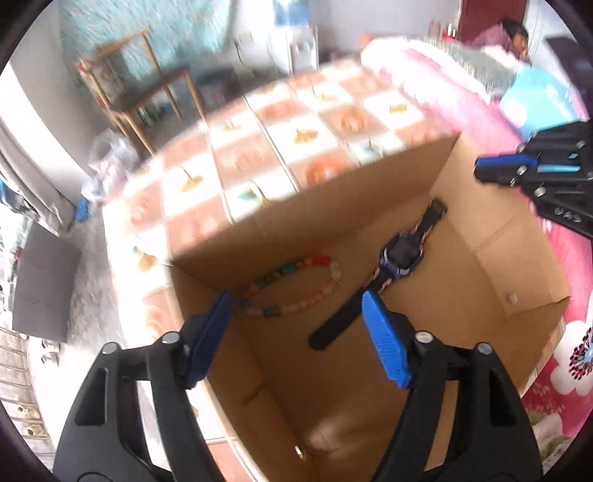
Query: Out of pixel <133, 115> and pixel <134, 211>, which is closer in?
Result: Pixel <134, 211>.
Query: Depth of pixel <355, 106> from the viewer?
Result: 0.38 m.
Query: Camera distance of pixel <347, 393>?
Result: 0.19 m.
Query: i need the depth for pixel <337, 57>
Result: 1.52 m.
